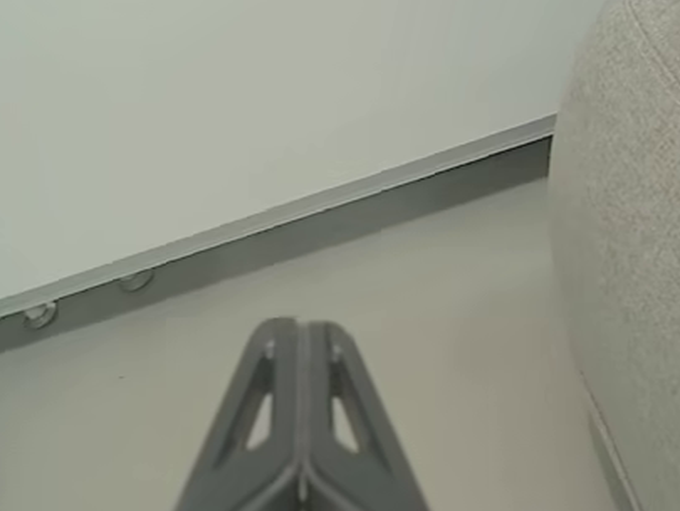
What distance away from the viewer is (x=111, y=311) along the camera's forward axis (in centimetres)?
82.4

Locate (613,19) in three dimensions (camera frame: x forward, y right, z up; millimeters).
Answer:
(361, 116, 100)

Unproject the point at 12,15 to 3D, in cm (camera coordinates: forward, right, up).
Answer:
(58.6, -23.8, 17.5)

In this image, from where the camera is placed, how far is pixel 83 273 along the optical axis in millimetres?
749

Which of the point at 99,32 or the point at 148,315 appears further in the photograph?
the point at 148,315

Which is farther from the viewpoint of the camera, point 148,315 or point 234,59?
point 148,315

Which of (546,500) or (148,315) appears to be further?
(148,315)

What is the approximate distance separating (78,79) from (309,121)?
0.615ft

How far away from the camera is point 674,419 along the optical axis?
0.29 meters

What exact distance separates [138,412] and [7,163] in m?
0.24

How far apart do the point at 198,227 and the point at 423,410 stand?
260 millimetres

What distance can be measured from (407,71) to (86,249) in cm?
32.4

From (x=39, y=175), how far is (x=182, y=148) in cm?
12.3

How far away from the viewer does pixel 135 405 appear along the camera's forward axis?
72.0cm

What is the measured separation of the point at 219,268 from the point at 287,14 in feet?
0.95

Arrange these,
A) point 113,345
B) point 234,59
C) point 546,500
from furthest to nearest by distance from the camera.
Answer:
point 113,345
point 234,59
point 546,500

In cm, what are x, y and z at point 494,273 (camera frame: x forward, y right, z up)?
(70.6, 13.0, -1.5)

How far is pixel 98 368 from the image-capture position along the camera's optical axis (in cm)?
76.8

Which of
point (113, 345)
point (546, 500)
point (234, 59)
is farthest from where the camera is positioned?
point (113, 345)

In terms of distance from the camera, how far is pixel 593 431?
0.57m

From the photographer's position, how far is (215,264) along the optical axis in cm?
82.5

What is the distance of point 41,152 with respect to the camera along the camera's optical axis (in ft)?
2.17

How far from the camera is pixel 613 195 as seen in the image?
1.086 feet
